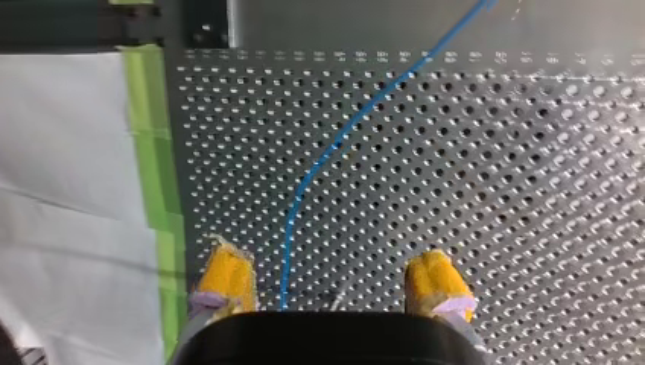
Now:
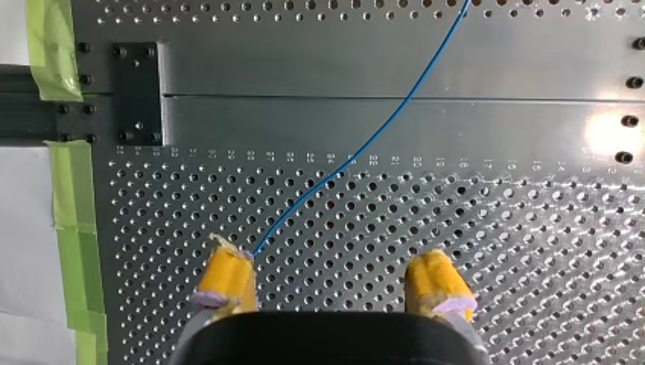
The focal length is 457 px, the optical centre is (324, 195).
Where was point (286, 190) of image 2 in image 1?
[355, 93]
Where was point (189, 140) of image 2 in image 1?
[257, 41]
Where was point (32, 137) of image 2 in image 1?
[105, 43]
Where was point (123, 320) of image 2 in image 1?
[198, 221]
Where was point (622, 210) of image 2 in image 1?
out of view
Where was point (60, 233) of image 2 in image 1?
[135, 139]
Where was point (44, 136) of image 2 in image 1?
[117, 41]
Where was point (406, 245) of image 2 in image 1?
[481, 150]
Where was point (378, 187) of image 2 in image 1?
[453, 87]
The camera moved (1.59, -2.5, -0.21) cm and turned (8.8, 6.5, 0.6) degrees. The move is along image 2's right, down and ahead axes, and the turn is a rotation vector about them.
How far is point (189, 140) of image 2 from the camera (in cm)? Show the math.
In image 1: (257, 41)
Lens distortion: small
With the camera's turn undone = (257, 41) rotated by (-8.8, -6.5, -0.6) degrees = (205, 114)
Disparity in y = 114 − 140 = -26 px
Pixels from centre = 114 − 195 = -81 px
Depth = (focal length × move down − pixels from centre × move ahead) / disparity = (457 × (-2.5) − (-81) × (-0.21)) / (-26) = (-1142.5 − 17.01) / (-26) = -1159.51 / (-26) = 44.6 cm
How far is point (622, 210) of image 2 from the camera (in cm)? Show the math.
In image 1: out of view, so can't triangulate
Depth ≈ 39.1 cm
